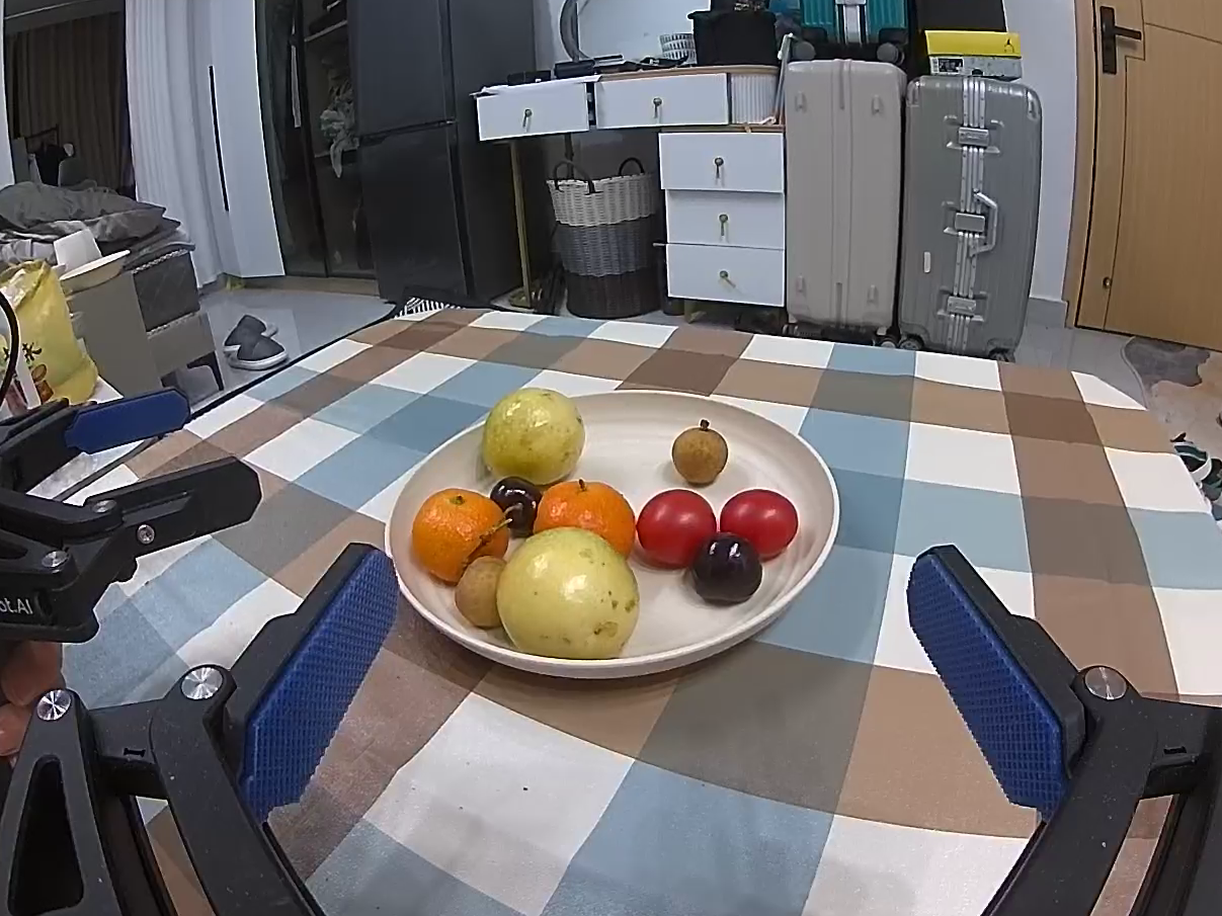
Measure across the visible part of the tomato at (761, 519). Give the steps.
Real size ~ 3.8 cm
Opposite edges: (730, 499), (792, 540)
Size in pixels = sqrt((792 - 730)**2 + (540 - 499)**2) = 74 px
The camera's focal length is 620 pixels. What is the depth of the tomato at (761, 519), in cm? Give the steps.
Distance from the camera = focal length * real size / size in pixels = 620 * 3.8 / 74 = 31.8 cm
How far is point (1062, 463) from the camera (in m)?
0.37
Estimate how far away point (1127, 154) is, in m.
2.12
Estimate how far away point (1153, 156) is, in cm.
206.1
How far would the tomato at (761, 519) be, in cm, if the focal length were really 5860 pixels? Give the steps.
Distance from the camera = focal length * real size / size in pixels = 5860 * 3.8 / 74 = 300.9 cm
